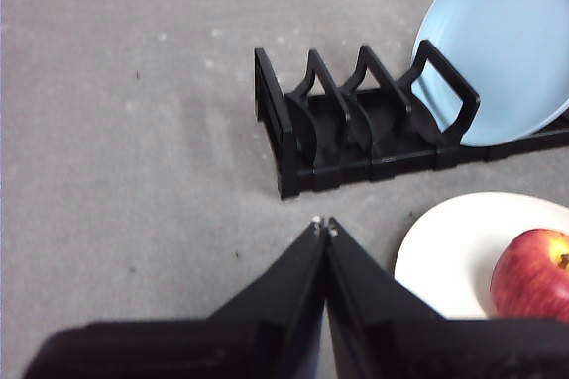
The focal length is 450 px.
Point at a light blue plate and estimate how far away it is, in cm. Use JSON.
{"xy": [520, 20], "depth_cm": 41.5}
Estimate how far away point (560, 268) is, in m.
0.273
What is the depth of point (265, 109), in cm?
42.2
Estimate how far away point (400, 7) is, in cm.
65.5
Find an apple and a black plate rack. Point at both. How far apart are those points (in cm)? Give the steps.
Apple: pixel (549, 274), depth ≈ 27.0 cm
Black plate rack: pixel (342, 136), depth ≈ 35.6 cm
Difference in the image plane ≈ 14.7 cm
Depth difference = 35.6 - 27.0 = 8.6 cm
Straight-line distance = sqrt(difference in the image plane^2 + depth difference^2) = sqrt(14.7^2 + 8.6^2) = 17.0 cm
